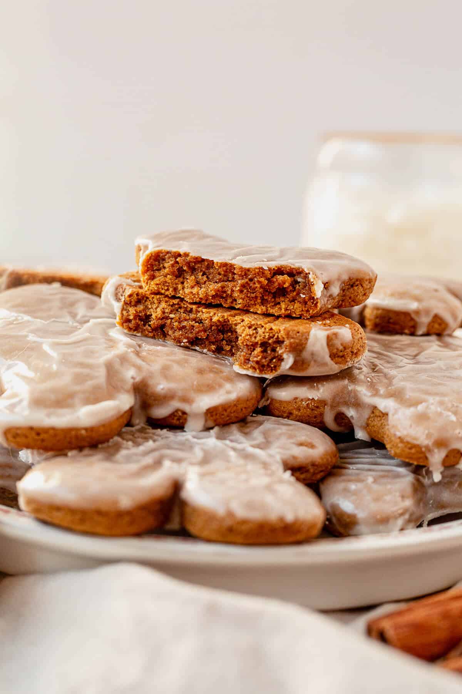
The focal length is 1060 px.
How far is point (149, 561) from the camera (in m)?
0.238
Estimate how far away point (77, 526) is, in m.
0.240
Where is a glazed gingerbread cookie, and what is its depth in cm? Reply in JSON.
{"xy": [200, 477], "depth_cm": 24.9}
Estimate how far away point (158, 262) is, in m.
0.309
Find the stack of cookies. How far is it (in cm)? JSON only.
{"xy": [246, 302], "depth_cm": 29.9}
